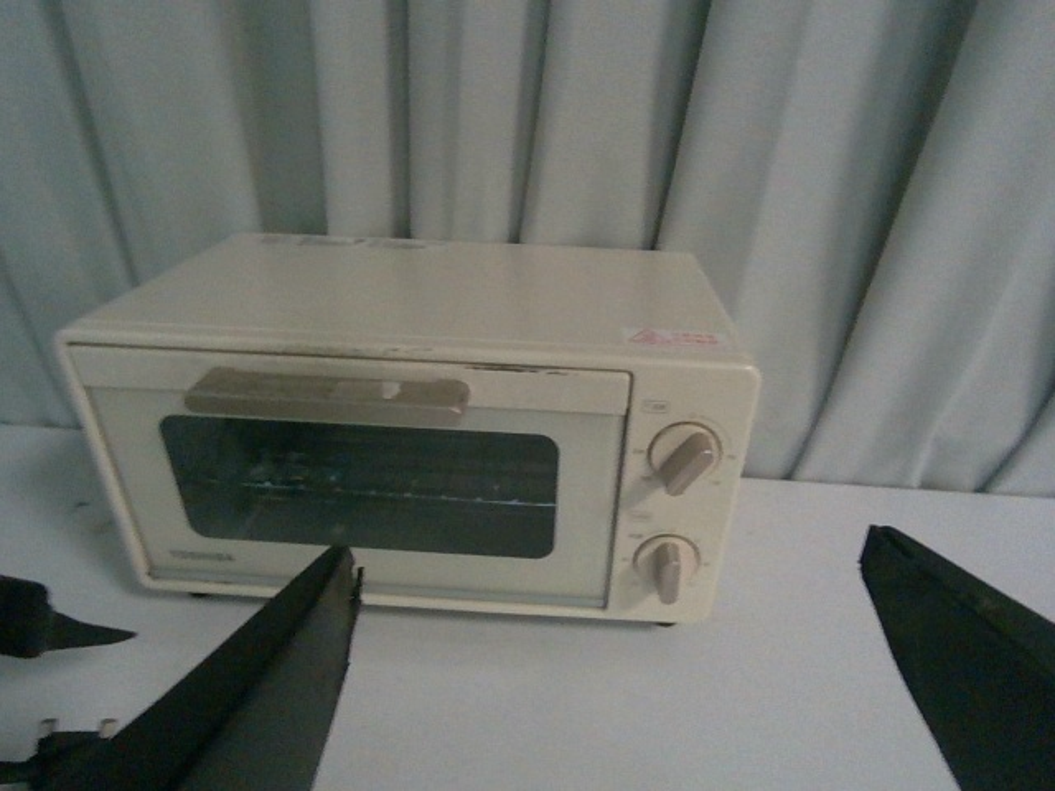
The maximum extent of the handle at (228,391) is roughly 5.1 in.
